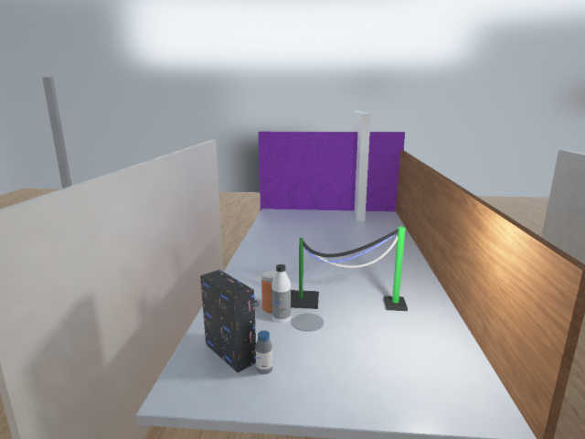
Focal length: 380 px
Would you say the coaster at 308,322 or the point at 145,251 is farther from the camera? the point at 145,251
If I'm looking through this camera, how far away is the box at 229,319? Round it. Roughly 0.96 m from the viewpoint.
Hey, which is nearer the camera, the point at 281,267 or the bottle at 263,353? It looks like the bottle at 263,353 is nearer.
